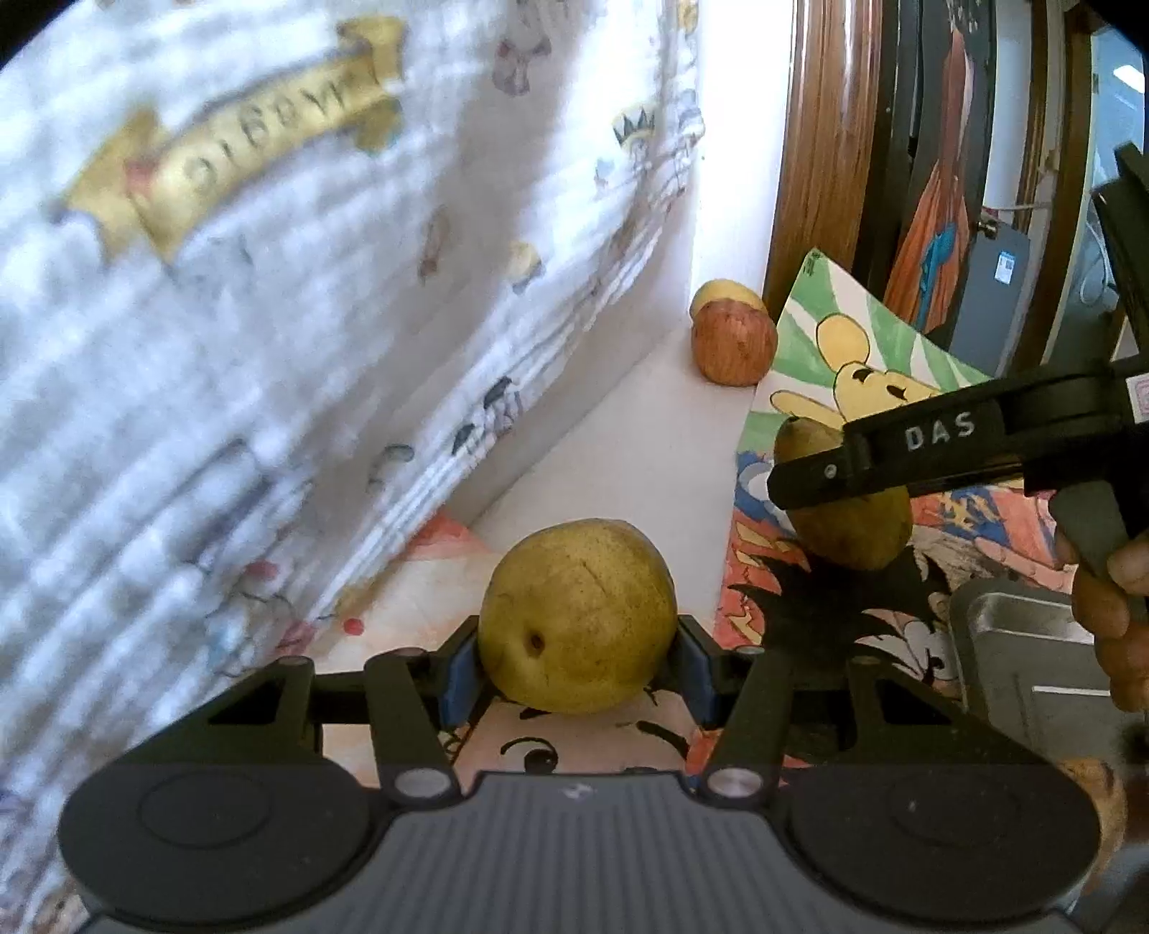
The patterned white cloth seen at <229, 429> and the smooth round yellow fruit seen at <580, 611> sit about 82 millimeters from each other.
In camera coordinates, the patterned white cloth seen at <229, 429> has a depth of 81 millimeters.
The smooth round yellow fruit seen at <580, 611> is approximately 48 millimeters in width.
